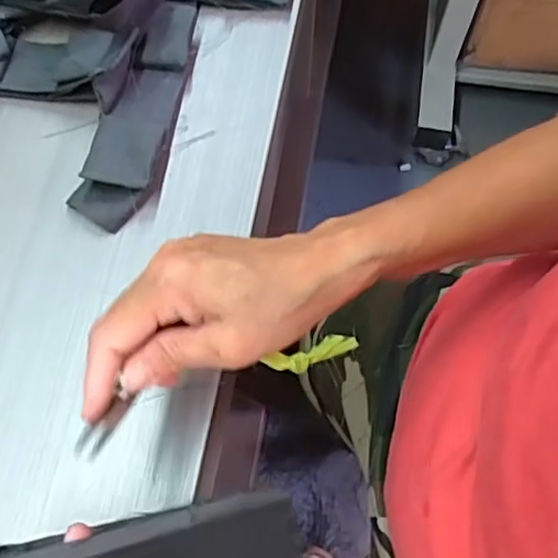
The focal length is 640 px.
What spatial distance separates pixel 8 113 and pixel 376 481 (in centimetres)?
37.3

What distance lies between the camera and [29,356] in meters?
0.403

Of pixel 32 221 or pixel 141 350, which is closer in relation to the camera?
pixel 141 350

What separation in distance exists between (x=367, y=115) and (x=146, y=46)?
0.975 metres

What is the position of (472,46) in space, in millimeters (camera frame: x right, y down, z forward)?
(352, -422, 1166)

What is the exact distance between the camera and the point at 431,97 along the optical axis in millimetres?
1226

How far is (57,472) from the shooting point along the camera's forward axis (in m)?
0.373

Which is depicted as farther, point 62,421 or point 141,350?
point 62,421

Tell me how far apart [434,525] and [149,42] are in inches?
14.37

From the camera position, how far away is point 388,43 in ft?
4.449

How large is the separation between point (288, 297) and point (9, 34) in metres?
0.325

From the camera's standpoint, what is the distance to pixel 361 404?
0.499m

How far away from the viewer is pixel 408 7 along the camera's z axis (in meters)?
1.356

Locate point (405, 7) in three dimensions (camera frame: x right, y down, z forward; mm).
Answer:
(267, -572, 1352)

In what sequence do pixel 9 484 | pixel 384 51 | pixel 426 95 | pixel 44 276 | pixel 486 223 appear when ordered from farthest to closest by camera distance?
pixel 384 51, pixel 426 95, pixel 44 276, pixel 9 484, pixel 486 223

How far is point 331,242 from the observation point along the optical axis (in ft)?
1.000

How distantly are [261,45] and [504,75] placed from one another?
870 mm

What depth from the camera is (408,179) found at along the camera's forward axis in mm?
1254

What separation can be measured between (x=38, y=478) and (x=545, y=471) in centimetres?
27.6

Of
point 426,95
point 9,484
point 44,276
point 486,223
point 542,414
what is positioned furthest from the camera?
point 426,95

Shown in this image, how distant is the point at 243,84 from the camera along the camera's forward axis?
46.9 cm

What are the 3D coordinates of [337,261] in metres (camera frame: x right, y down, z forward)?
(0.028, -0.008, 0.299)

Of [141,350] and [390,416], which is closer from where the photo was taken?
[141,350]
